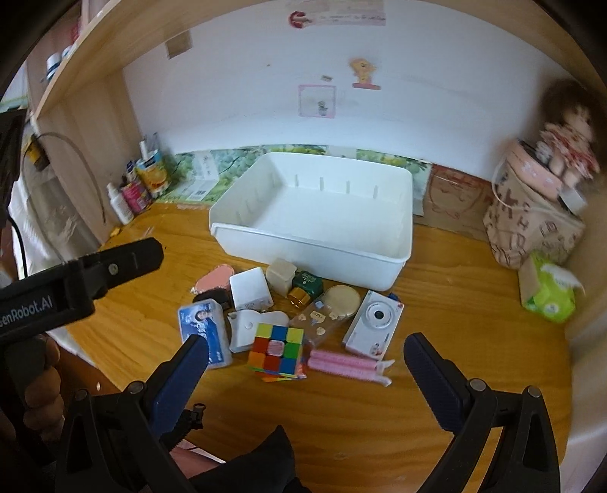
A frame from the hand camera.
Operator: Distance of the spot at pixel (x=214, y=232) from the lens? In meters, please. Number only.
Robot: 0.351
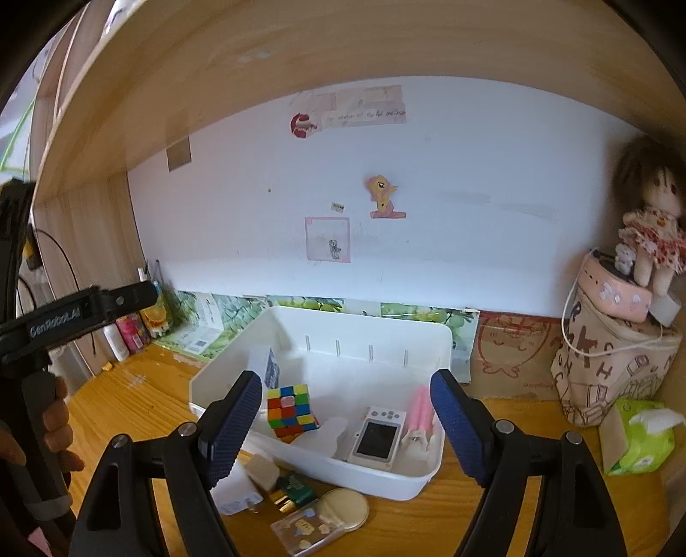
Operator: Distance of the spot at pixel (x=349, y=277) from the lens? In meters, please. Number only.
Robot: 0.413
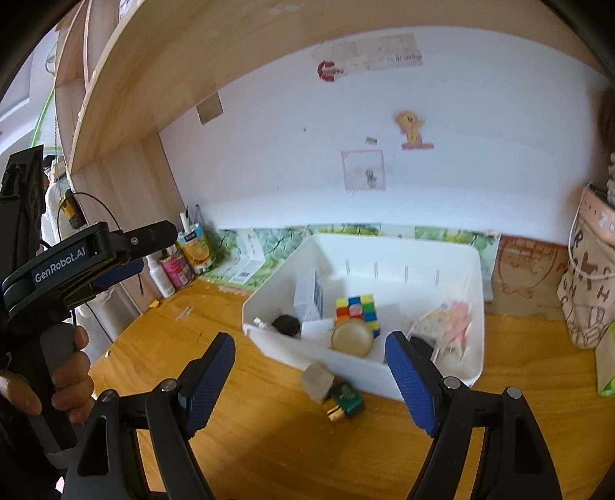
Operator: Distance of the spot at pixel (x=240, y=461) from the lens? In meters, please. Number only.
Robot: 0.215
